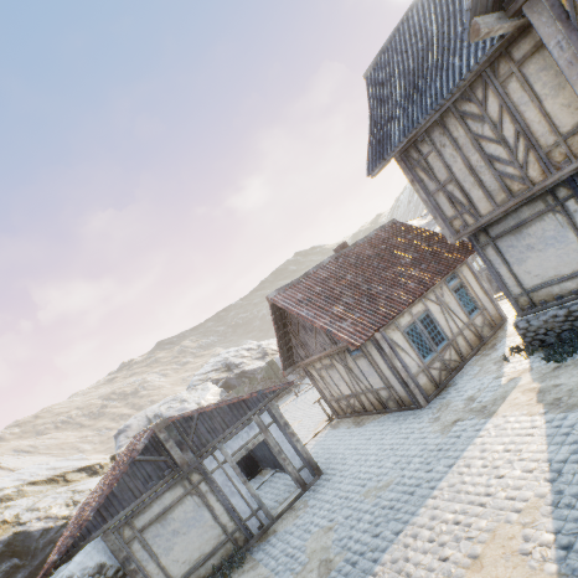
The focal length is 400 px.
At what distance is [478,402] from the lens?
1039 cm

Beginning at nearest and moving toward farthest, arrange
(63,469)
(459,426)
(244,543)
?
(459,426)
(244,543)
(63,469)

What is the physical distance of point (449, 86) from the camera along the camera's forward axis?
9387mm

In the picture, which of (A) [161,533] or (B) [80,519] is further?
(B) [80,519]

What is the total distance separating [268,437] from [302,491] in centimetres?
204

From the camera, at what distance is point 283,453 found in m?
12.2

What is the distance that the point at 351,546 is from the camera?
26.1 ft

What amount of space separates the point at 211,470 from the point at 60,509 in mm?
13440

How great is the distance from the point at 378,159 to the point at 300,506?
1047cm

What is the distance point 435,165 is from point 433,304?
507cm

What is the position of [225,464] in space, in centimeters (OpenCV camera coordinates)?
(-190, 531, 1152)

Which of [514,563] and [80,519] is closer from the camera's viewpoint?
[514,563]

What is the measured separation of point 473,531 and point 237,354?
127ft

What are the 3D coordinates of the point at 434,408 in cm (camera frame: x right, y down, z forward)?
(456, 376, 1180)

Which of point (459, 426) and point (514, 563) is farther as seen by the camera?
point (459, 426)

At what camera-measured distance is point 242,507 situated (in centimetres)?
1125

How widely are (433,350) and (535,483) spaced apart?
7003mm

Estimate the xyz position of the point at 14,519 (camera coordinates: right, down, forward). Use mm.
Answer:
(-13329, 11271, 18949)

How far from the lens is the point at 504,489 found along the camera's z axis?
6.69m

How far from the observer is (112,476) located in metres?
11.6

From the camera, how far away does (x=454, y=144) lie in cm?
1020

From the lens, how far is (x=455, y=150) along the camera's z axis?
10279mm

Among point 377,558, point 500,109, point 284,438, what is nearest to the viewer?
point 377,558
